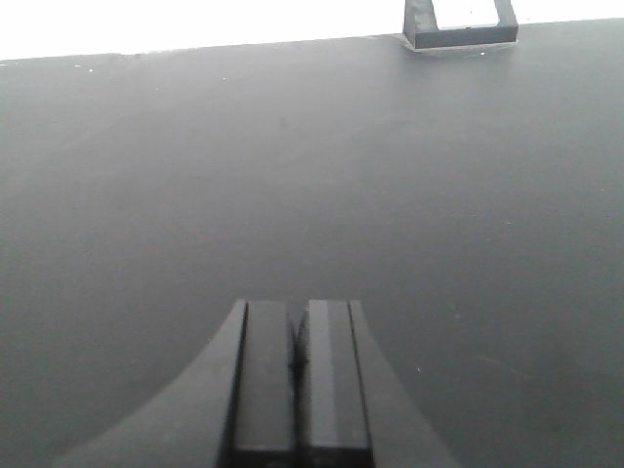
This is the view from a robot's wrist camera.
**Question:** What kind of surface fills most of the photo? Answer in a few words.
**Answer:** A smooth, dark grey surface

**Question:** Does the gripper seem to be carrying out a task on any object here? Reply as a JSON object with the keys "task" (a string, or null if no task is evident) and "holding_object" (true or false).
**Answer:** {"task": null, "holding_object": false}

**Question:** Which is more close to camera, the bare black bench at pixel <312, 194> or the spot at <395, 113>?
**Answer:** The bare black bench at pixel <312, 194>.

**Question:** What distance separates the spot at <527, 40> from the spot at <52, 93> (inches)? A rough figure will do. Spell it out.
**Answer:** Twenty-seven inches.

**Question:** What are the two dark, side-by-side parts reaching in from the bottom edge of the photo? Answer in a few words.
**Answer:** Gripper fingers

**Question:** Checking: how far is the bare black bench at pixel <312, 194> from the spot at <606, 260> (inches)? A rough figure will do. Spell it out.
**Answer:** Nine inches.

**Question:** What's the depth of the spot at <381, 216> in this frame (inches)? A rough figure will do. Spell it out.
**Answer:** Fifteen inches.

